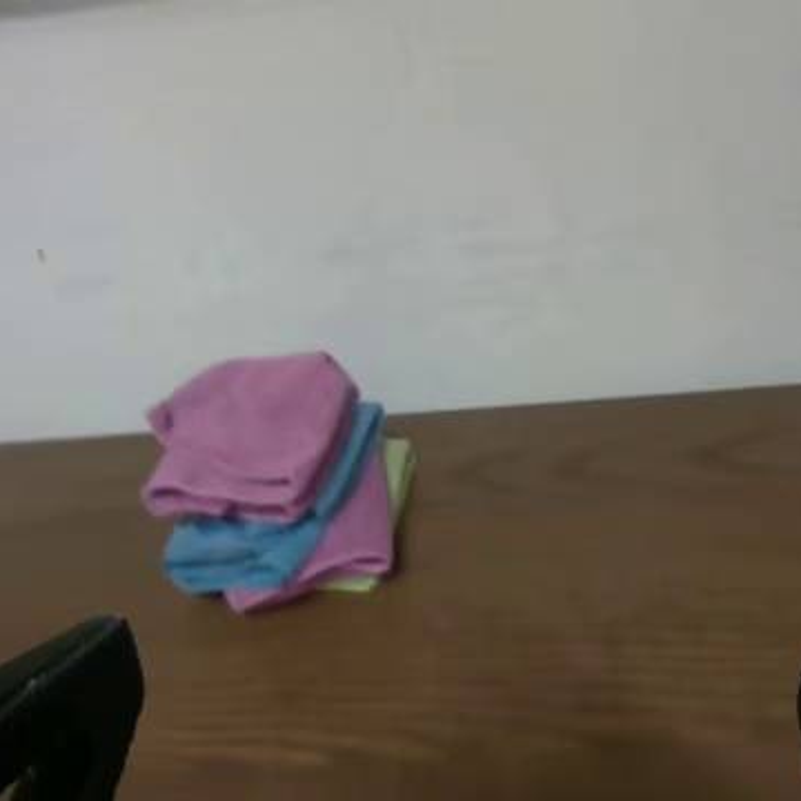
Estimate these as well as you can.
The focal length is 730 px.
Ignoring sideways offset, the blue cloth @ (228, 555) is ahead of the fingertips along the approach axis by 0.294 m.
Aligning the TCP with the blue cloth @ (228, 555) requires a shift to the left.
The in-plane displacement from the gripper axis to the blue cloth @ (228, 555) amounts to 0.149 m left and 0.214 m down.
